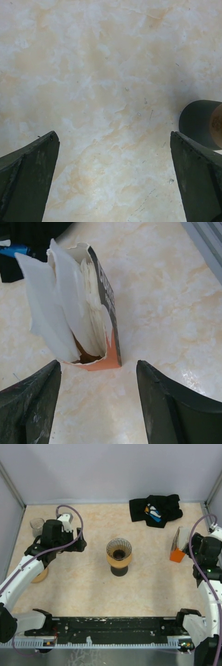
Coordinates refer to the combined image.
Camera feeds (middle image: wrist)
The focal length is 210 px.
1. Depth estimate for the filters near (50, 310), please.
17.0 centimeters
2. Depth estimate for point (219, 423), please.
4.7 centimeters
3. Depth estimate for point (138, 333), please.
33.2 centimeters
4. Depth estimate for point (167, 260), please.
35.0 centimeters
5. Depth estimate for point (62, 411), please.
32.9 centimeters
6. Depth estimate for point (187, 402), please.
7.5 centimeters
